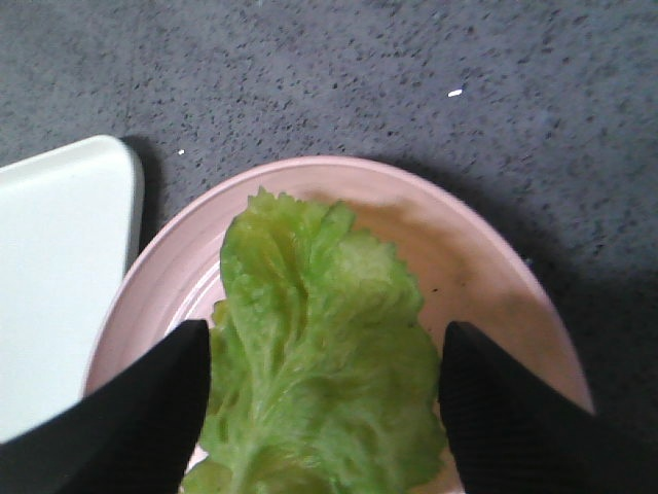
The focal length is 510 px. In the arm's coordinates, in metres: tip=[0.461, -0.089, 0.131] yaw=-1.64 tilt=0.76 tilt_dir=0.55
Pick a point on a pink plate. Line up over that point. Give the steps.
Pink plate: at (474, 280)
Spot straight below the gripper: (369, 358)
Error right in the picture ≈ 0.023 m
Error up in the picture ≈ 0.025 m
Picture right, in the arm's axes = (cos(yaw), sin(yaw)) = (cos(-1.64), sin(-1.64)) = (-0.069, -0.998)
Picture up, in the arm's axes = (-sin(yaw), cos(yaw)) = (0.998, -0.069)
Move = error right · picture right + error up · picture up = 0.023 · (-0.069, -0.998) + 0.025 · (0.998, -0.069) = (0.023, -0.025) m
Goal = tip + move = (0.461, -0.089) + (0.023, -0.025) = (0.484, -0.114) m
Length of the move = √(0.023² + (-0.025)²) = 0.034 m
Lined up to begin with (within 0.02 m)? 0.034 ≥ 0.02, so no
